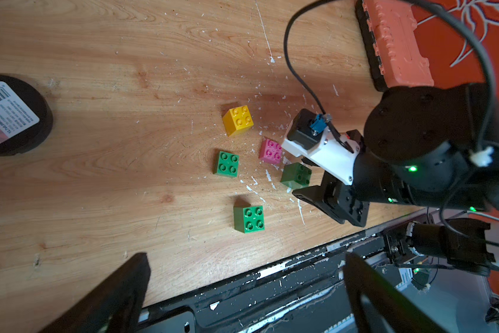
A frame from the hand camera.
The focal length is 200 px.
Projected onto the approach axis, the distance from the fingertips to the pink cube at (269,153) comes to 22.9cm.
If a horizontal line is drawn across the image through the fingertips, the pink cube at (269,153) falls above it.
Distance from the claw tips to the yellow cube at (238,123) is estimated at 21.8cm.
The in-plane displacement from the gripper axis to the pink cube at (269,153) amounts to 4.2cm right and 6.5cm down.
